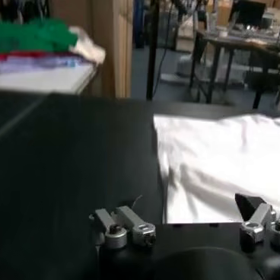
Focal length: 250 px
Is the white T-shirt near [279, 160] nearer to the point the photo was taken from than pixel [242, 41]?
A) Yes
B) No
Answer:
A) Yes
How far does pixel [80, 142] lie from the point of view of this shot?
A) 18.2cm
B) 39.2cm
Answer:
B) 39.2cm
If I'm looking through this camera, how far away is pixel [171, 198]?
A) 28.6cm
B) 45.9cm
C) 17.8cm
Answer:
A) 28.6cm
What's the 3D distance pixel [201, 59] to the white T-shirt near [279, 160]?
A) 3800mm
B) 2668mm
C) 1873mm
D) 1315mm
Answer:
A) 3800mm
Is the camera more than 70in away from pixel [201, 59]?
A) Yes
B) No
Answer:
A) Yes
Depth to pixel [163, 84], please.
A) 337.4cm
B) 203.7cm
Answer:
A) 337.4cm
